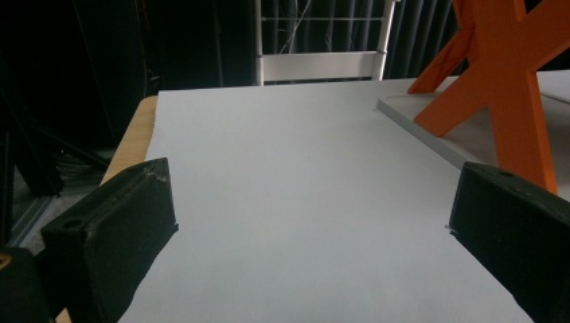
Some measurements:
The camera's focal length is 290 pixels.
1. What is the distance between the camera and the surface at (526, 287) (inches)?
About 2.7 in.
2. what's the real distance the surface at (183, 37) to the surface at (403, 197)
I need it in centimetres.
About 113.2 cm.
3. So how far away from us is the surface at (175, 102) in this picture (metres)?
About 0.362 m.
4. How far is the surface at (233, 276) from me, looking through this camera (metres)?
About 0.153 m.
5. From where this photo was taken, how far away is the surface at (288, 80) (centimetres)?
About 121.4 cm.
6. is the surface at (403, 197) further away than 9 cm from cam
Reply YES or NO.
YES.
